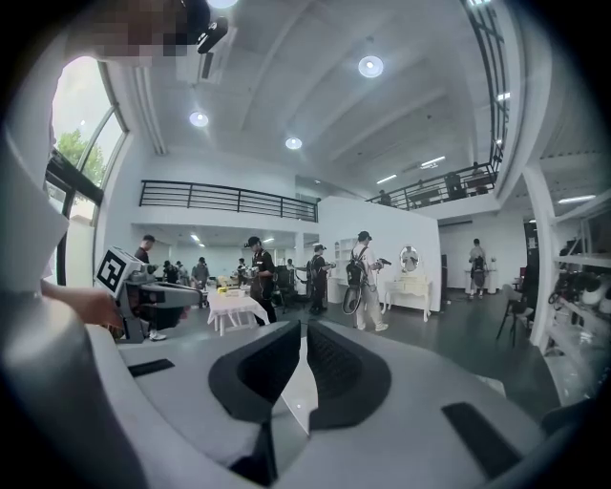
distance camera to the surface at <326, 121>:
13.0 feet.
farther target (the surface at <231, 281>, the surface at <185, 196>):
The surface at <231, 281>.
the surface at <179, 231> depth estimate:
12.0 feet.
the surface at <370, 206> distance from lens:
12.1 feet.
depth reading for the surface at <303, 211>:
17.4 feet.
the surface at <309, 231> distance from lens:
16.6 feet.
